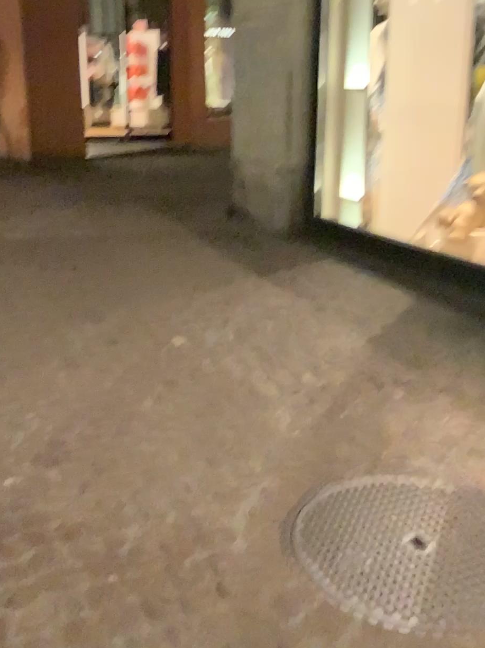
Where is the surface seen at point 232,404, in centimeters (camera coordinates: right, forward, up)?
(-4, 319, -30)

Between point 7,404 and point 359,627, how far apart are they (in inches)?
65.0

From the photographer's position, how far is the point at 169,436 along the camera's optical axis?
2930mm

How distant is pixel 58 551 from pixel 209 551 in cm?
41

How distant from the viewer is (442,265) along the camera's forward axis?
4276 millimetres

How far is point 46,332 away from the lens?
12.6ft

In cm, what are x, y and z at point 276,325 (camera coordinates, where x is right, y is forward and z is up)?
(16, 403, 0)

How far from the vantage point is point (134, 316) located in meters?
4.08

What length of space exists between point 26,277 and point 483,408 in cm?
263

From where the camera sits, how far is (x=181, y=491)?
259 cm

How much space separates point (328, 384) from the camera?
11.1 ft

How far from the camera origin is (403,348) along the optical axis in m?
3.76

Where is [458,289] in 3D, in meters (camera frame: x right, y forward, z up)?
(1.06, 4.19, 0.17)

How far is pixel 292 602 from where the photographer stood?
6.93 ft

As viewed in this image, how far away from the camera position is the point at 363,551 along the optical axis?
233 cm
